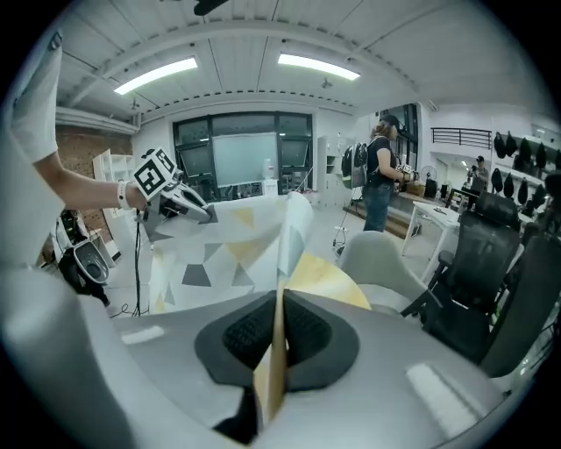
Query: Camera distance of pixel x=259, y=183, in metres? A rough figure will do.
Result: 3.43
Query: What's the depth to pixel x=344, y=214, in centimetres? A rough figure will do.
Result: 299
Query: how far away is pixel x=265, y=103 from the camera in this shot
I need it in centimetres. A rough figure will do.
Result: 243
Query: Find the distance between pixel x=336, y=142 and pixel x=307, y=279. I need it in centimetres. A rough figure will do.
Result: 334
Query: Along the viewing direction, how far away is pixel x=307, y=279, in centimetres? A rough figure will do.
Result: 40
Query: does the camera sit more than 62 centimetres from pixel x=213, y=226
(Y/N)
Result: N.
